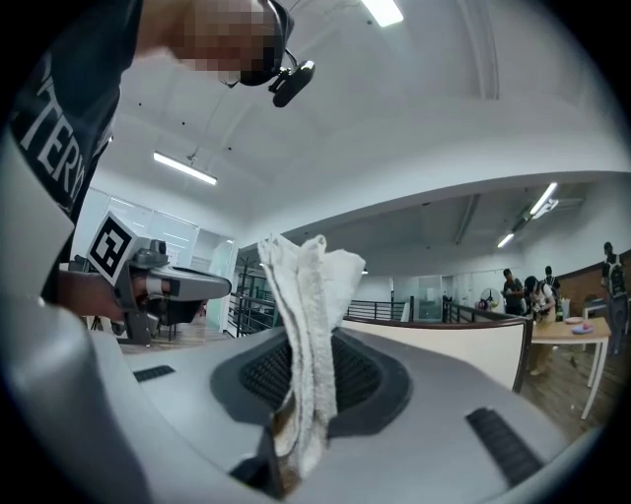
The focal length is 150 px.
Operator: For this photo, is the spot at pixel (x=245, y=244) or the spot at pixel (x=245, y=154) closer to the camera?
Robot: spot at pixel (x=245, y=154)
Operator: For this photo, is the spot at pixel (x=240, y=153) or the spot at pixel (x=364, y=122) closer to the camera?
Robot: spot at pixel (x=364, y=122)
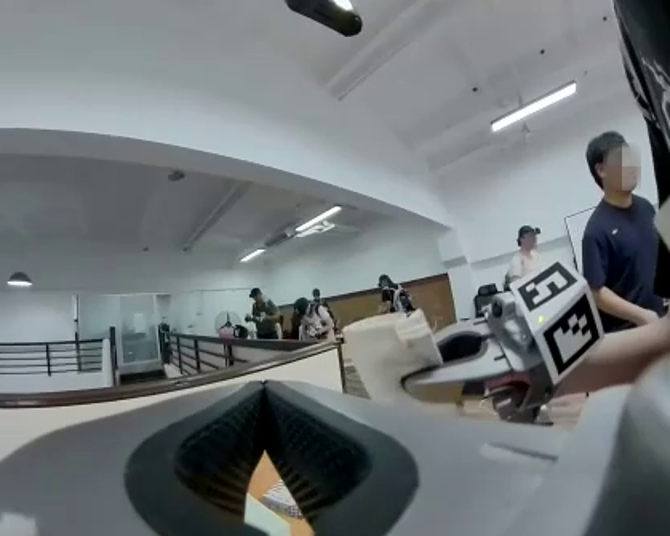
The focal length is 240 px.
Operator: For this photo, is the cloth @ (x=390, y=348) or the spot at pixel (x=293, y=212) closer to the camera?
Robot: cloth @ (x=390, y=348)
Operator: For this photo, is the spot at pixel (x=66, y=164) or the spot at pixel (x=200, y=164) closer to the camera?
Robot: spot at pixel (x=200, y=164)
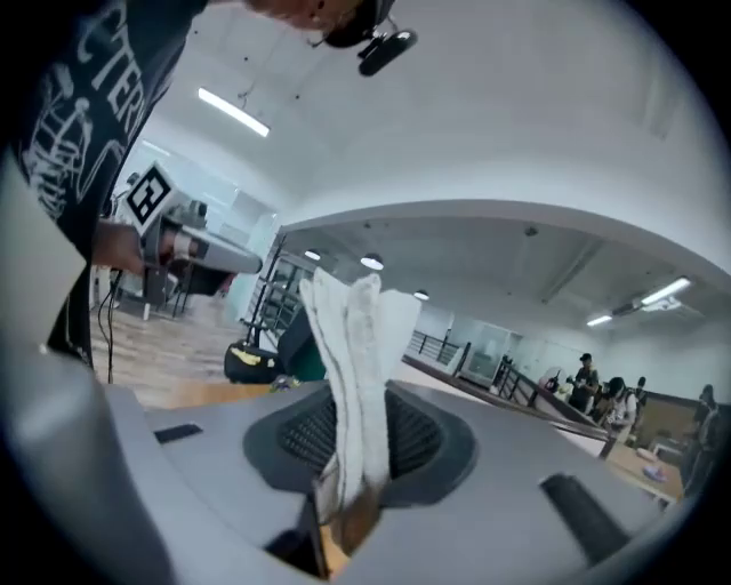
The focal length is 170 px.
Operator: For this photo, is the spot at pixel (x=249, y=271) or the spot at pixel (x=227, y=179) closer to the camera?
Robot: spot at pixel (x=249, y=271)
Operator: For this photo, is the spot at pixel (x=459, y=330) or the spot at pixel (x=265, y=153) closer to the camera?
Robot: spot at pixel (x=265, y=153)
